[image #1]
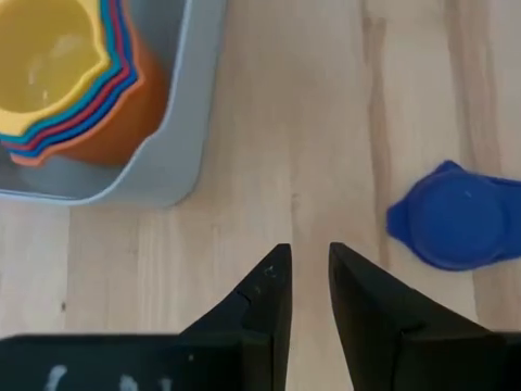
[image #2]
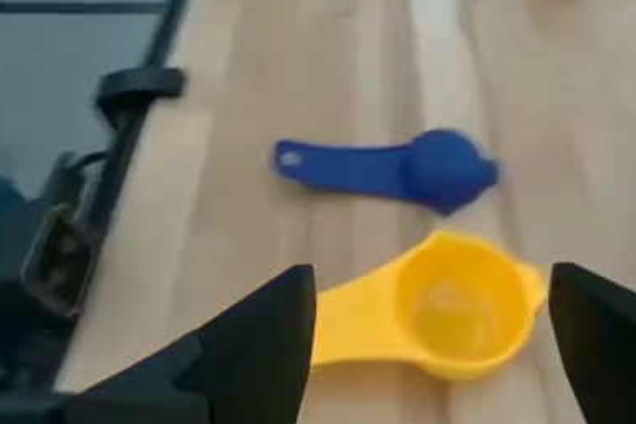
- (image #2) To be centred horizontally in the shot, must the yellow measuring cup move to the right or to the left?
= left
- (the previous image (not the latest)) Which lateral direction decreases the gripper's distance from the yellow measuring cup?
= left
